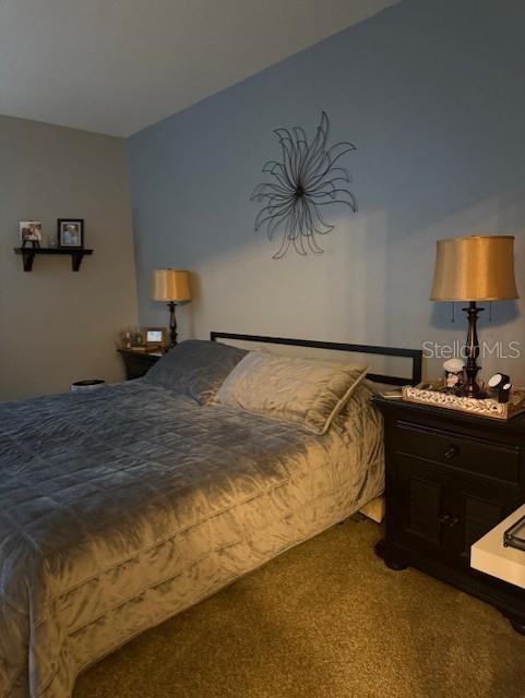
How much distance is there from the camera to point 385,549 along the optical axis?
2135 mm

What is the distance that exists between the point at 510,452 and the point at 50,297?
3.49 meters

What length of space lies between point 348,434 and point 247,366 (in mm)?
731

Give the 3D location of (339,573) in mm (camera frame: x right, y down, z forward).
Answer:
(335, 969, 2066)

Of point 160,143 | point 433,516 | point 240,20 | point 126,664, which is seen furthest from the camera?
point 160,143

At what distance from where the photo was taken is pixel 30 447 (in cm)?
202

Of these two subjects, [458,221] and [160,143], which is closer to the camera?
[458,221]

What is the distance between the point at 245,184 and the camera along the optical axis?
3.19 meters

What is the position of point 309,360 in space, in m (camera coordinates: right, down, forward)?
(0.24, 0.06, 2.50)

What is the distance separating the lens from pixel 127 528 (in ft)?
4.71

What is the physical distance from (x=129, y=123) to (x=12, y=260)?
1410mm

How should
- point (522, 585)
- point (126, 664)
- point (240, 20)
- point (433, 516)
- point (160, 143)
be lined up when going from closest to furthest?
1. point (522, 585)
2. point (126, 664)
3. point (433, 516)
4. point (240, 20)
5. point (160, 143)

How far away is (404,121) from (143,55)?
151 centimetres

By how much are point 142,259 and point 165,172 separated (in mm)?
798

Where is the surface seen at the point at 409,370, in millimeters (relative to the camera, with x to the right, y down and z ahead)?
(748, 108, 2428)

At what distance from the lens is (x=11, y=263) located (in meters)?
3.68

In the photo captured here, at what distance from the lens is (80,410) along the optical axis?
254 centimetres

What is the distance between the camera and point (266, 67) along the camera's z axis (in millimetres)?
2893

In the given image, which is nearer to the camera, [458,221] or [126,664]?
[126,664]

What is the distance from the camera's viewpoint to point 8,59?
2.68 meters

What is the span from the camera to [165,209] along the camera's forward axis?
3.91m

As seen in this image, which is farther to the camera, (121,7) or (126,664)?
(121,7)

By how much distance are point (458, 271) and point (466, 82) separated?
92cm
